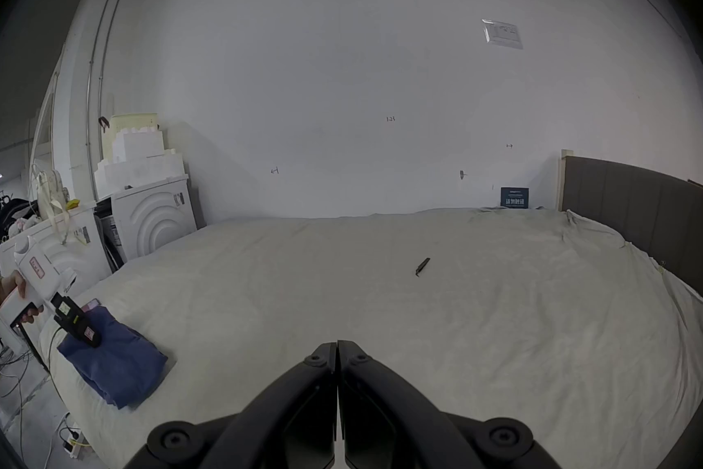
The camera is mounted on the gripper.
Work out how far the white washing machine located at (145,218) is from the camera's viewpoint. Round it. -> 0.93 metres.
